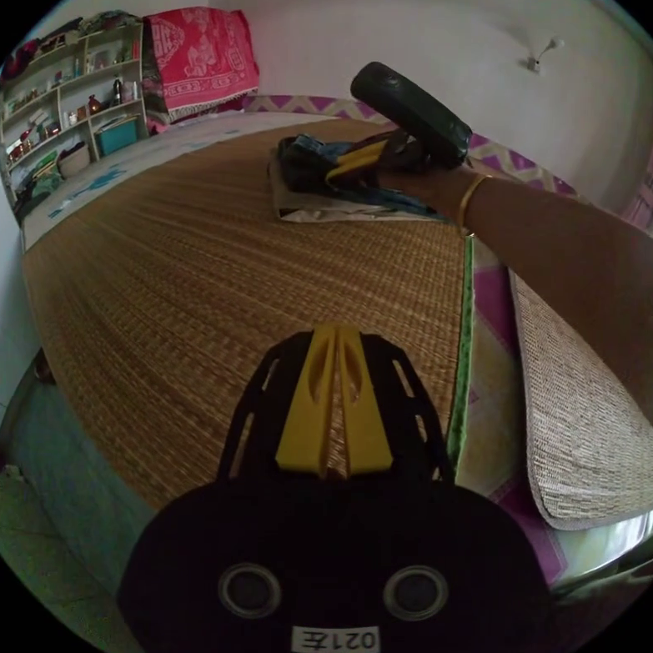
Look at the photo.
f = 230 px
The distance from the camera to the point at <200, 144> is 69 cm.
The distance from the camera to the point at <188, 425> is 17 cm.
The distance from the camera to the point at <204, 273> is 27 cm.
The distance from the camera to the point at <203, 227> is 33 cm.
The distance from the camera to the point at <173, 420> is 17 cm.
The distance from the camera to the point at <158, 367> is 20 cm.
